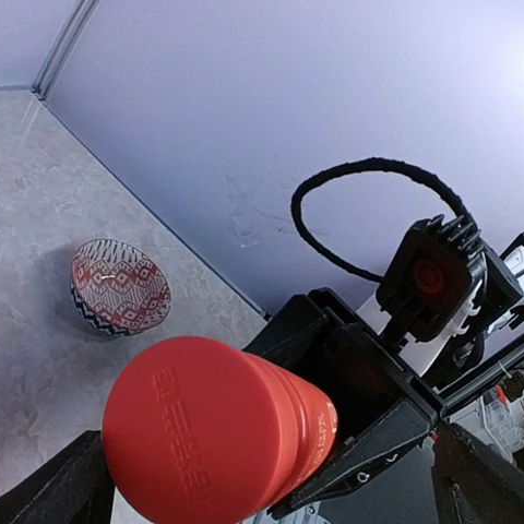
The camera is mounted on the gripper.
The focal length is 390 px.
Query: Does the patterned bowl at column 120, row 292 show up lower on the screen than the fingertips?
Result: No.
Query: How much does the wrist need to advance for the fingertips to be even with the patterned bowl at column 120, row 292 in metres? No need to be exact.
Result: 0.31 m.
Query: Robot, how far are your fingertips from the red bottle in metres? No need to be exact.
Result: 0.02 m.
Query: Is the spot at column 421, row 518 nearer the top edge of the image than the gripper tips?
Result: No.
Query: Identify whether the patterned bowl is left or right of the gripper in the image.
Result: Left.
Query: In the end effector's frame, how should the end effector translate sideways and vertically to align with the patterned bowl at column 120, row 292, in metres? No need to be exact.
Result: Left: 0.17 m; down: 0.13 m.
